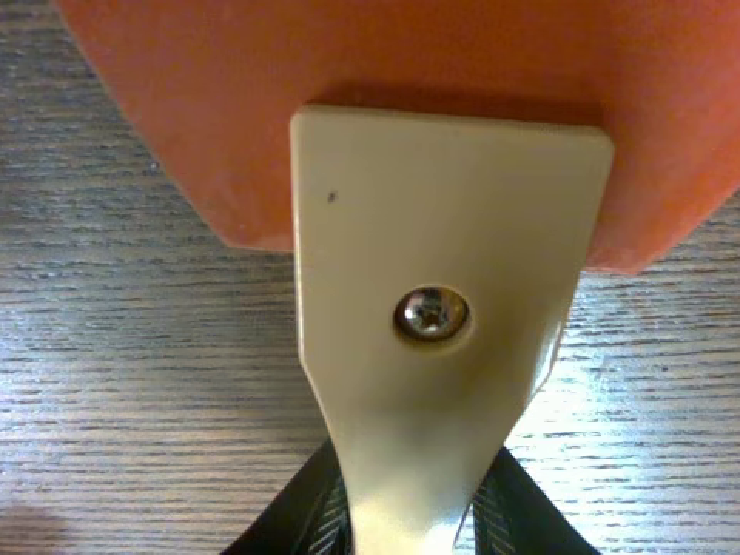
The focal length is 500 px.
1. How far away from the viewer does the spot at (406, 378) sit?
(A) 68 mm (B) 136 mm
(A) 68 mm
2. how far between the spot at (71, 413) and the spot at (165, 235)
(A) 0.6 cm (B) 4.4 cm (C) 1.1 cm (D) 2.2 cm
(B) 4.4 cm
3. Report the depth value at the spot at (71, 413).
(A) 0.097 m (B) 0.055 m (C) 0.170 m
(A) 0.097 m
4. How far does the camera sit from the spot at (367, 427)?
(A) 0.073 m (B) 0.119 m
(A) 0.073 m
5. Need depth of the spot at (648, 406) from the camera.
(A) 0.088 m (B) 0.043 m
(A) 0.088 m
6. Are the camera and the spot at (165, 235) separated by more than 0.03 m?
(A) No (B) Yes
(B) Yes
